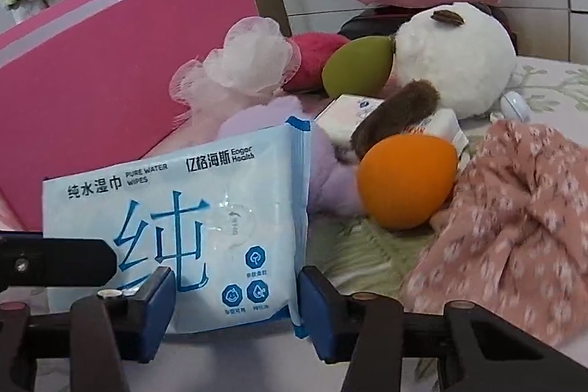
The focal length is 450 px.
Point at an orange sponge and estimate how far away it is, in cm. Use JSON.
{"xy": [408, 172], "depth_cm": 17.4}
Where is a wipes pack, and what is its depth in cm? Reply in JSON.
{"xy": [218, 213], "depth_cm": 14.8}
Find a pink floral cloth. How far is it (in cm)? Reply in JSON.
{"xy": [538, 235], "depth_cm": 12.6}
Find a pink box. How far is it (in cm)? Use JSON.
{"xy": [69, 92], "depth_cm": 26.6}
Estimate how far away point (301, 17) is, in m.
1.079
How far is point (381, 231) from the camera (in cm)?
19.8
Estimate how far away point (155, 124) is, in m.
0.328
